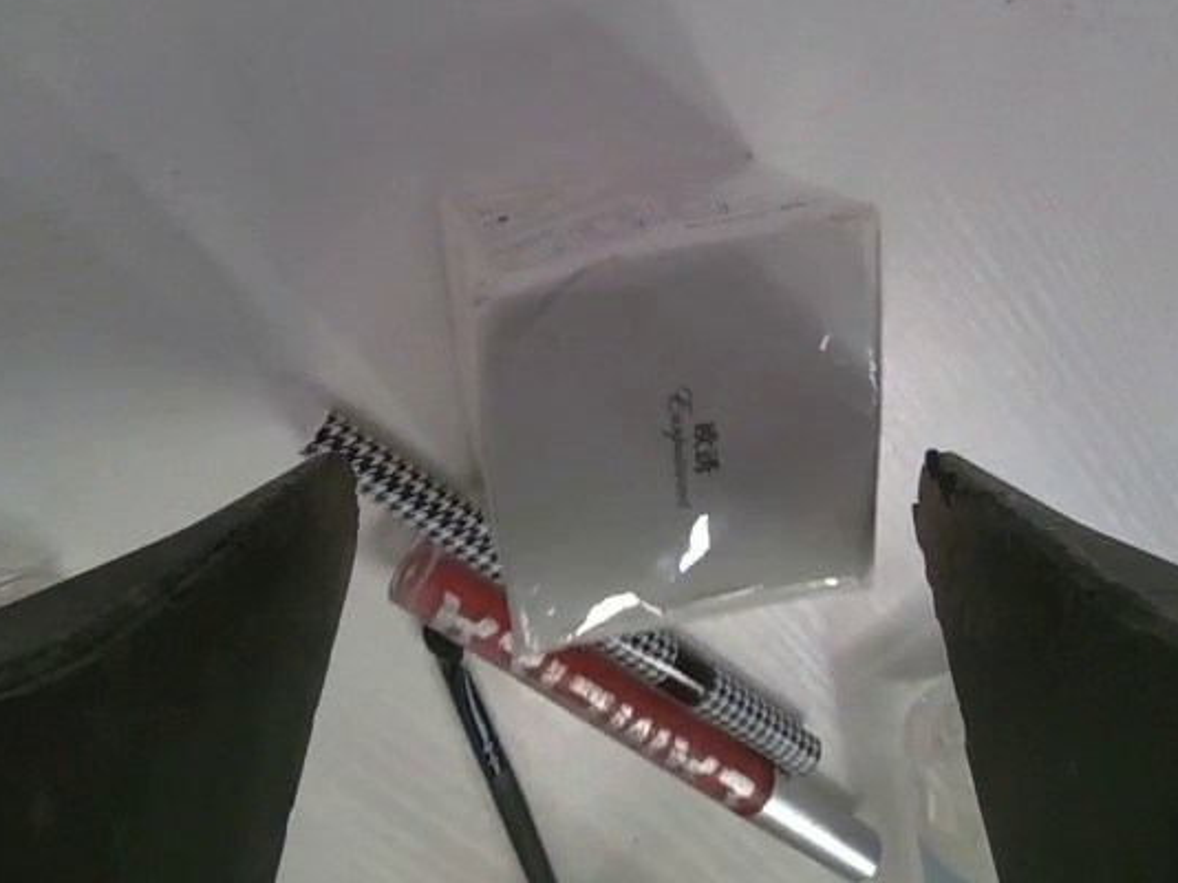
**Give me the depth of the small white box.
A: 2cm
B: 4cm
C: 12cm
D: 7cm**
C

**Measure the width of the small white box from the image.
A: 6cm
B: 2cm
C: 3cm
D: 4cm**
A

